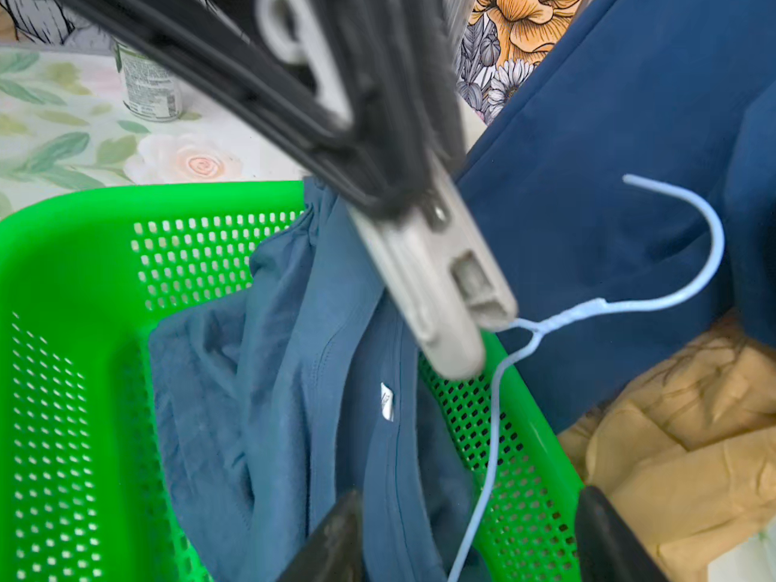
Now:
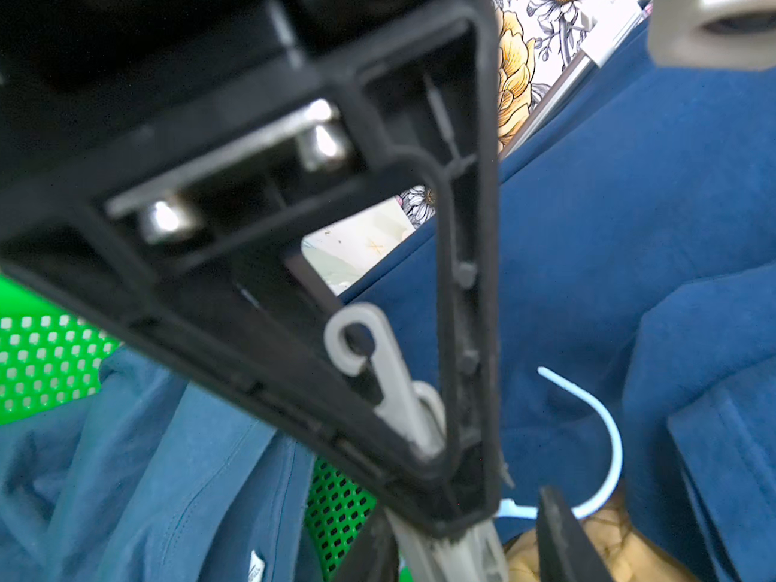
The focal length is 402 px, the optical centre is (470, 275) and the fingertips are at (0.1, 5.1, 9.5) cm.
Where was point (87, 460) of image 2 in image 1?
[253, 327]
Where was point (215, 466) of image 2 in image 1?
[342, 318]
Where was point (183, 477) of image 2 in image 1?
[320, 328]
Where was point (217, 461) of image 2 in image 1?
[343, 314]
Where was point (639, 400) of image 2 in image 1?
[743, 189]
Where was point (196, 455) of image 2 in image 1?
[327, 312]
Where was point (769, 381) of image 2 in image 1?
out of view
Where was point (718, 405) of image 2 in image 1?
out of view
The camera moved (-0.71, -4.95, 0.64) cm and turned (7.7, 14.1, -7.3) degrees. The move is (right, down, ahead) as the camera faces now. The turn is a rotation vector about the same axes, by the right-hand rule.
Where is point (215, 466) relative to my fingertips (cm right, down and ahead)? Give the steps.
Match in image 1: (342, 318)
Lens distortion: small, but non-square pixels can throw off triangulation
Depth by eye ≈ 19.9 cm
Right of the camera ≈ -12.6 cm
Down from the camera ≈ 8.8 cm
Offset = (right, down, depth) - fingertips = (-12.6, 8.8, 19.9) - (0.1, 5.1, 9.5) = (-12.7, 3.7, 10.4) cm
Between the fingers? no
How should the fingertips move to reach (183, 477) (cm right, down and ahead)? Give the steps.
Match in image 1: (320, 328)
Lens distortion: small, but non-square pixels can throw off triangulation
Depth by eye ≈ 19.5 cm
Right of the camera ≈ -13.9 cm
Down from the camera ≈ 9.1 cm
Offset = (right, down, depth) - fingertips = (-13.9, 9.1, 19.5) - (0.1, 5.1, 9.5) = (-14.0, 4.0, 10.0) cm
Between the fingers? no
